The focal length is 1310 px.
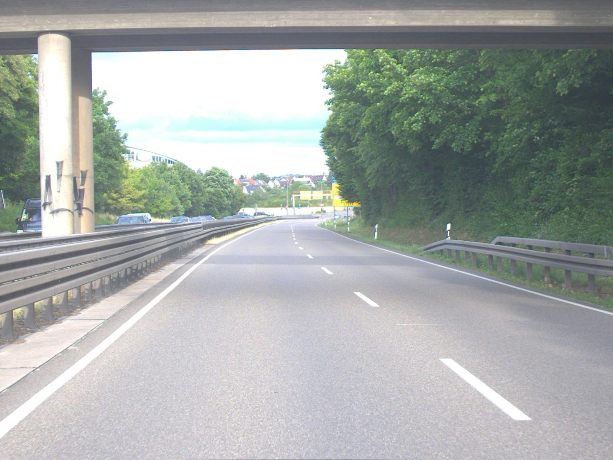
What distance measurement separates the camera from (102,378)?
38.8 feet

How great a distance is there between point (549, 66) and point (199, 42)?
17.0m

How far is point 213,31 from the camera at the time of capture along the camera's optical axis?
24.2 m

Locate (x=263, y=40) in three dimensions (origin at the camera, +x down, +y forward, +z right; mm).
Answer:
(-3772, 26253, -863)

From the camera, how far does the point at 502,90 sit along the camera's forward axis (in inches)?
2081

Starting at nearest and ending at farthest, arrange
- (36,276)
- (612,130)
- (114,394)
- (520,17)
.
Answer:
(114,394)
(36,276)
(520,17)
(612,130)

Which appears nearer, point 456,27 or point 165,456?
point 165,456

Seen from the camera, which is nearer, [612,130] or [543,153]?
[612,130]

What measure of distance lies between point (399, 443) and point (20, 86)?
56365mm

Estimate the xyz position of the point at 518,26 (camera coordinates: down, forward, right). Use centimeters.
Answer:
(-360, 2346, 378)

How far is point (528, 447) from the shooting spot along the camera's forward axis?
335 inches

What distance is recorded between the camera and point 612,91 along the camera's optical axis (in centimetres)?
4085

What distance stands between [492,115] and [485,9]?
3108 centimetres

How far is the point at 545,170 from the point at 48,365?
3965cm

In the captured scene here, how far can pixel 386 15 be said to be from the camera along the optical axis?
23.2 m

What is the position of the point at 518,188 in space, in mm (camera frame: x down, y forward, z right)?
(-1850, 59246, 9552)

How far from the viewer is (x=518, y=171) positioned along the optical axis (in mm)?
60594

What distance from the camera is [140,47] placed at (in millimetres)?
26701

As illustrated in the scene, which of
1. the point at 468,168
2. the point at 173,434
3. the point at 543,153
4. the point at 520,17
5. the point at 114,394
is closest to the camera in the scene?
the point at 173,434

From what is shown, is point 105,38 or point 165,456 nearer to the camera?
point 165,456

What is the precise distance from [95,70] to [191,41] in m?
2.11

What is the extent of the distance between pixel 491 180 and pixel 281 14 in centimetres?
4267

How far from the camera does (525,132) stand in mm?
49065
